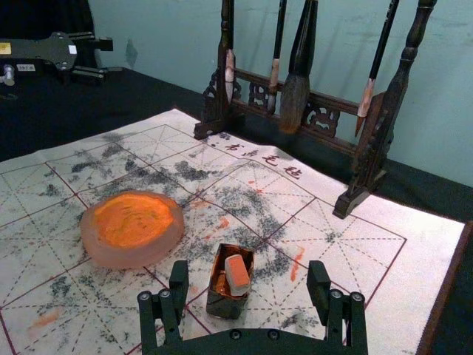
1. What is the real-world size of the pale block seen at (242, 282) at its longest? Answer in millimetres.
25 millimetres
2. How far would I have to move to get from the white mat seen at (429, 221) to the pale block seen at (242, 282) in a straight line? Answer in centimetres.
23.8 centimetres
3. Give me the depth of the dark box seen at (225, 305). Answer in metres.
0.196 metres
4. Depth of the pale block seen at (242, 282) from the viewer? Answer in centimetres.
17.2 centimetres
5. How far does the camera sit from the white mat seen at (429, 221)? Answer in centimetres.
30.1 centimetres
